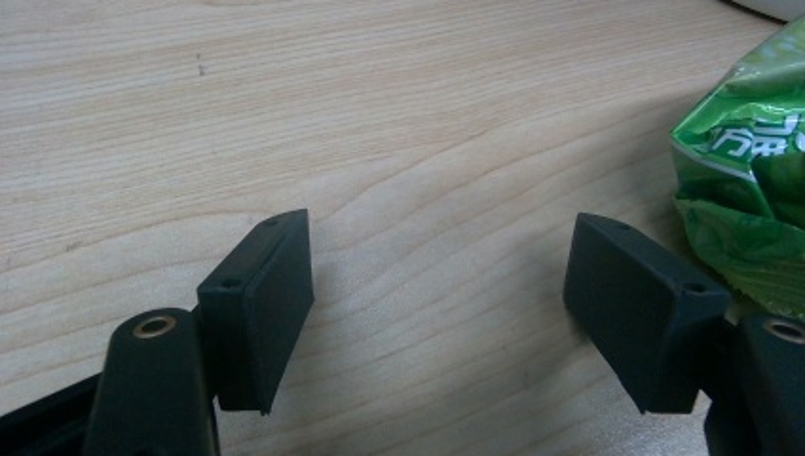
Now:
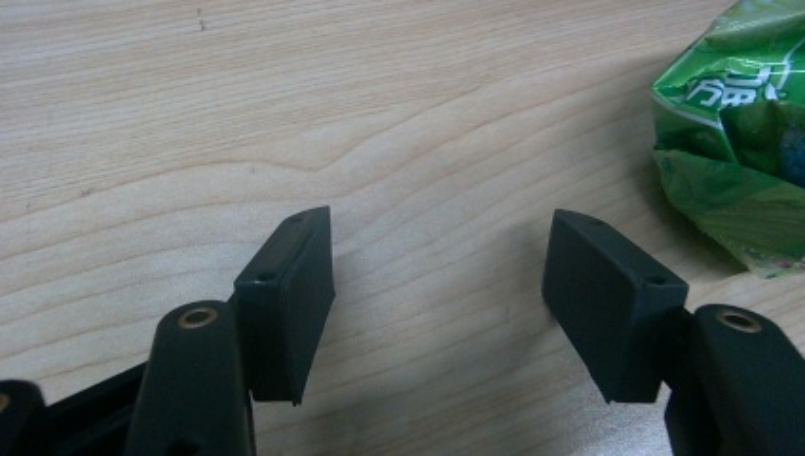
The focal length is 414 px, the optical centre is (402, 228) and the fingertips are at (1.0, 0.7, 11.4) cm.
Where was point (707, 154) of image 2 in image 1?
[738, 207]
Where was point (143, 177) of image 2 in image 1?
[133, 230]
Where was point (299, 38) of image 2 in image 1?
[300, 83]
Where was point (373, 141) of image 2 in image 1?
[377, 189]
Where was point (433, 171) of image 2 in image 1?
[441, 221]
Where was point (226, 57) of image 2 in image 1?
[224, 103]
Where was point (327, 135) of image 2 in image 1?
[329, 183]
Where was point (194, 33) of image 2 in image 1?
[192, 78]
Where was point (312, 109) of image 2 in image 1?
[313, 155]
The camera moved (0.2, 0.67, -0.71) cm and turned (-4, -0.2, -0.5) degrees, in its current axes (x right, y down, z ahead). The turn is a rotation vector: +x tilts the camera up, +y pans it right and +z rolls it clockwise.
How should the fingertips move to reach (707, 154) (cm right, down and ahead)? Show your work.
Same point in image 1: (738, 207)
Lens distortion: small
With the camera's turn undone = (738, 207) rotated by (4, 0.2, 0.5) degrees = (743, 181)
Disparity in x = 743 - 707 = 36 px
Pixels from centre = 743 - 402 = 341 px
Depth = (focal length * move right - pixels from centre * move ahead) / disparity = (414 * 0.2 - 341 * (-0.71)) / 36 = (82.8 - (-242.11)) / 36 = 324.91 / 36 = 9.0 cm
Right of the camera = (x - centre x) * depth / focal length = (707 - 402) * 9.0 / 414 = 6.6 cm
Down from the camera = (y - centre y) * depth / focal length = (154 - 228) * 9.0 / 414 = -1.6 cm
Offset = (right, down, depth) - fingertips = (6.6, -1.6, 9.0) - (1.0, 0.7, 11.4) = (5.6, -2.3, -2.4) cm
Between the fingers? no
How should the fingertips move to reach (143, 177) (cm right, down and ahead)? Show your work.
Same point in image 1: (133, 230)
Lens distortion: small
With the camera's turn undone = (133, 230) rotated by (4, 0.2, 0.5) degrees = (135, 199)
Disparity in y = 199 - 177 = 22 px
Pixels from centre = 199 - 228 = -29 px
Depth = (focal length * move down - pixels from centre * move ahead) / disparity = (414 * 0.67 - (-29) * (-0.71)) / 22 = (277.38 - 20.59) / 22 = 256.79 / 22 = 11.7 cm
Right of the camera = (x - centre x) * depth / focal length = (143 - 402) * 11.7 / 414 = -7.3 cm
Down from the camera = (y - centre y) * depth / focal length = (177 - 228) * 11.7 / 414 = -1.4 cm
Offset = (right, down, depth) - fingertips = (-7.3, -1.4, 11.7) - (1.0, 0.7, 11.4) = (-8.3, -2.1, 0.3) cm
Between the fingers? no
